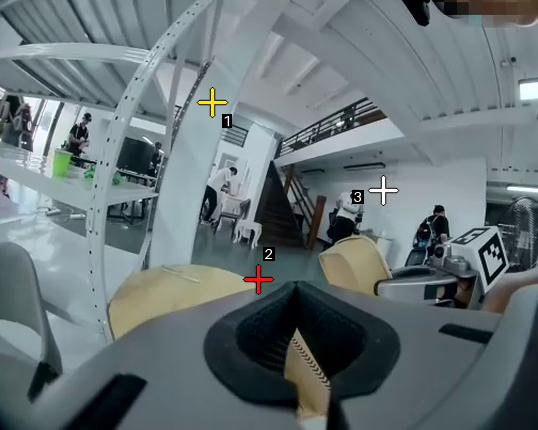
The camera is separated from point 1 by 0.76 m.
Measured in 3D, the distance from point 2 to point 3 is 3.28 m.
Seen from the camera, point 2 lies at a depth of 1.79 m.
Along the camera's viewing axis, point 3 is 3.09 m out.
